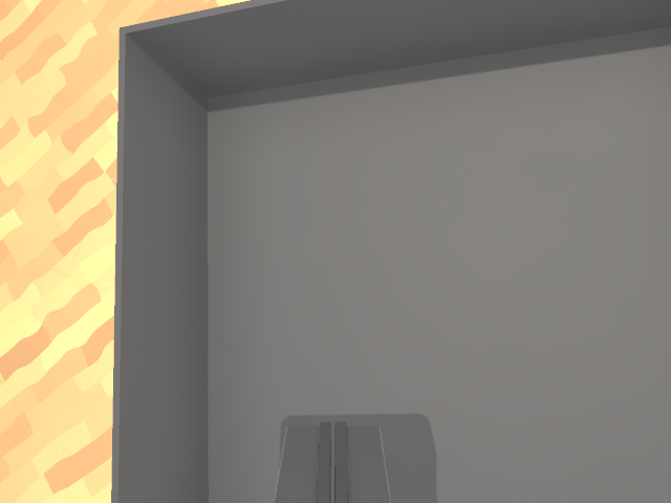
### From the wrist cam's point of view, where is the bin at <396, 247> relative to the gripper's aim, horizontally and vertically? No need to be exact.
Right 29 millimetres, up 18 millimetres

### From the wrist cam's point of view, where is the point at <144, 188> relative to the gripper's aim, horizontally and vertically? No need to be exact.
Left 80 millimetres, up 48 millimetres

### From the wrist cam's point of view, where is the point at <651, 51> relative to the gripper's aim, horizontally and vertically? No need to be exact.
Right 134 millimetres, up 104 millimetres

